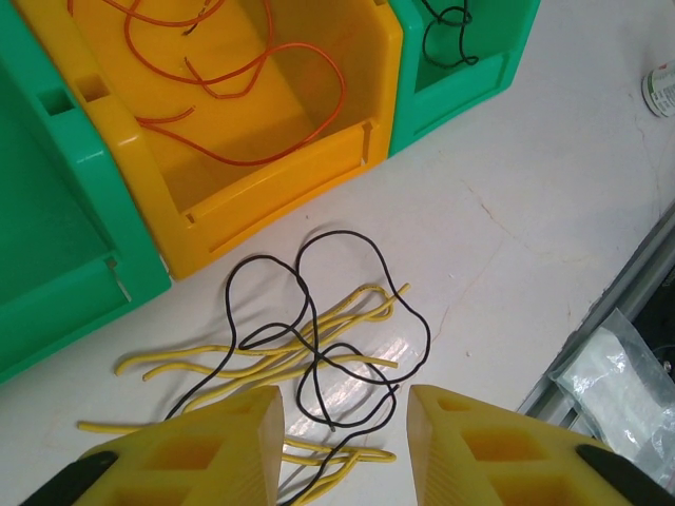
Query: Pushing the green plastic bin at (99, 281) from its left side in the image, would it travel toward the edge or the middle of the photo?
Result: the middle
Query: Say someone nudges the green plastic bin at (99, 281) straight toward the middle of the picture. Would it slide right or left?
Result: right
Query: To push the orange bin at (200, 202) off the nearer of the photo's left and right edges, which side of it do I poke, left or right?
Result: right
